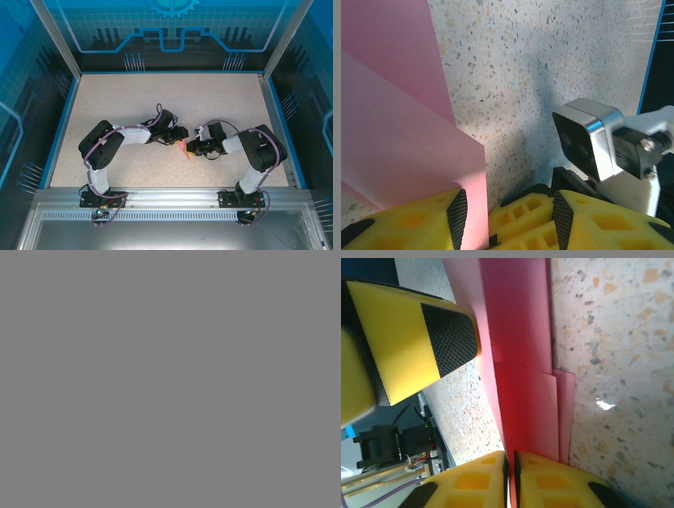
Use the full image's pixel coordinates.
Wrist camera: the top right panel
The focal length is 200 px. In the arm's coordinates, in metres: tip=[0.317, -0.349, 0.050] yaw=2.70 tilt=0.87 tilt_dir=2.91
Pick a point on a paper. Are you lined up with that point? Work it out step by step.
Paper: at (404, 130)
Where the gripper would land, going straight down: (485, 185)
Gap right in the image ≈ -0.032 m
Gap up in the image ≈ 0.037 m
Image right, in the arm's axes = (cos(yaw), sin(yaw)) = (cos(2.70), sin(2.70)) = (-0.904, 0.427)
Image up, in the arm's axes = (-sin(yaw), cos(yaw)) = (-0.427, -0.904)
Move = gap right × image right + gap up × image up = -0.032 × (-0.904, 0.427) + 0.037 × (-0.427, -0.904) = (0.013, -0.047) m
New position = tip + move = (0.317, -0.349) + (0.013, -0.047) = (0.330, -0.396) m
Length of the move = √(0.013² + (-0.047)²) = 0.049 m
Lined up (within 0.02 m)? 0.049 ≥ 0.02, so no
